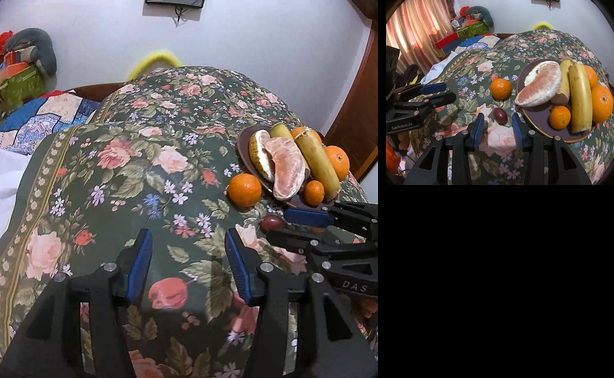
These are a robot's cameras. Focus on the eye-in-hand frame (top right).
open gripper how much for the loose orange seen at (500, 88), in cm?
3.6 cm
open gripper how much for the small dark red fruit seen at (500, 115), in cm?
2.0 cm
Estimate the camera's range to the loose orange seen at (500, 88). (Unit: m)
0.142 m
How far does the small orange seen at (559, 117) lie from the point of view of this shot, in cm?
9.2 cm
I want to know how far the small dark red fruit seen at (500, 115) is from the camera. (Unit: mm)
126 mm
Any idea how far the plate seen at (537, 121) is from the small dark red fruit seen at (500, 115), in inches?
2.2 in
